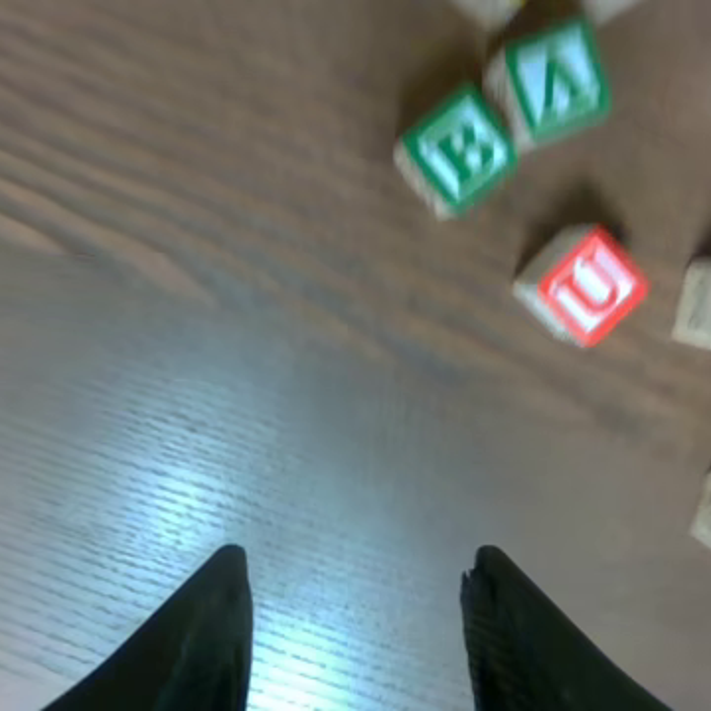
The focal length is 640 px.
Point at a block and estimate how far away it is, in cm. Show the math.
Position in the image: (455, 151)
Endpoints: (427, 117), (488, 193)
Size in the image = sqrt((488 - 427)^2 + (193 - 117)^2) = 97 px
Real size: about 3.2 cm
Depth = focal length * real size / size in the image = 640 * 3.2 / 97 = 21.1 cm
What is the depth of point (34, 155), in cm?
23.9
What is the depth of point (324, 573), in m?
0.271
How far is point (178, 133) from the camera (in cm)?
23.9
